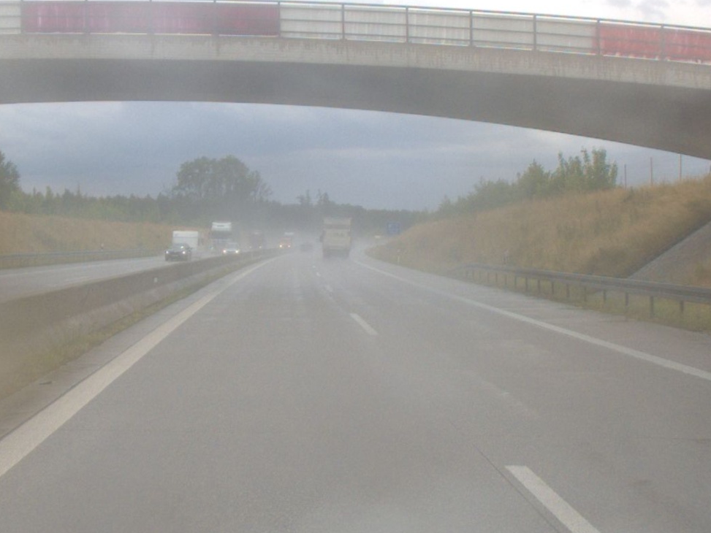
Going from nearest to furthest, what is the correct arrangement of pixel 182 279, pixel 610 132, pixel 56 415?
pixel 56 415, pixel 182 279, pixel 610 132

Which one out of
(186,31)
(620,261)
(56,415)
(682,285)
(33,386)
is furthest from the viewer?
(620,261)

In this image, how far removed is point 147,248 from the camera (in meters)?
29.9

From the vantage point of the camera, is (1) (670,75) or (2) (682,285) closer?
(2) (682,285)

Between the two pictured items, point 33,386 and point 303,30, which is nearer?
point 33,386

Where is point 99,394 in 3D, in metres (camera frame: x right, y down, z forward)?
(-2.57, 1.23, 11.79)

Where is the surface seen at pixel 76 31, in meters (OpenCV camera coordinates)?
(-8.64, -6.93, 36.02)

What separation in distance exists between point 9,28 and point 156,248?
10.6m

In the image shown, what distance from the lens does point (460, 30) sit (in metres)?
36.7

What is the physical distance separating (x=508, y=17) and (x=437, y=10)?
7.39ft

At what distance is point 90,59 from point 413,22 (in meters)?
10.0

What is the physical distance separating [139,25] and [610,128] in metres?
15.6

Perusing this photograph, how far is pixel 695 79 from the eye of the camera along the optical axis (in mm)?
36874

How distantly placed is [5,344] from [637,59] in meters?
27.5

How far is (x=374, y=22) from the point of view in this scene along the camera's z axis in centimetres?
3644

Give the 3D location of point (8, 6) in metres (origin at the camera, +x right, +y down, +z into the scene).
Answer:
(-10.66, -7.61, 35.65)

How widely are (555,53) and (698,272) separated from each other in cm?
780

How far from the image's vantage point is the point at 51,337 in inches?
611

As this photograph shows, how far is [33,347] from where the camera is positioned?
46.4 ft

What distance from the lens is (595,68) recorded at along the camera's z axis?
36.6 meters

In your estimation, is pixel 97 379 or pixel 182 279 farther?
pixel 182 279

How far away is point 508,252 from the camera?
45.2m

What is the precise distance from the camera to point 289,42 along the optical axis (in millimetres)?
36055
